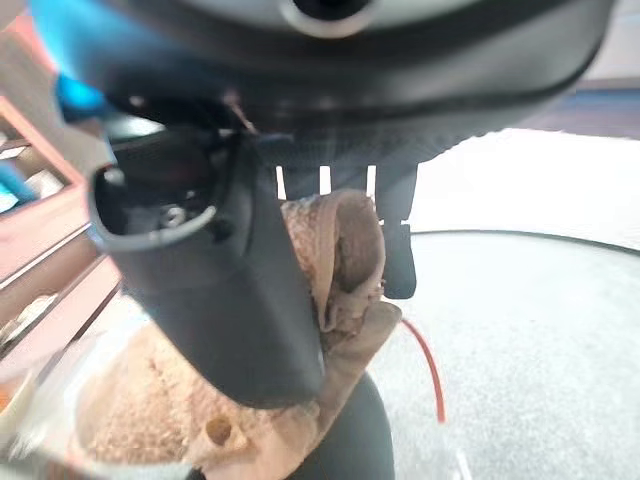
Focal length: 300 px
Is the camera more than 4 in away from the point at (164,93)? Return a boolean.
false
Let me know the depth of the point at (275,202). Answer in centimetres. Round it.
approx. 7 cm
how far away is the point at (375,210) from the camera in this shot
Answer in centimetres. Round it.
approx. 9 cm
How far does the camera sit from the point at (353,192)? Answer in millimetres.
approx. 89 mm
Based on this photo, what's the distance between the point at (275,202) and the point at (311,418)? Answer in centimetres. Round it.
approx. 7 cm
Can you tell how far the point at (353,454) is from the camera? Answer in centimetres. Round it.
approx. 16 cm
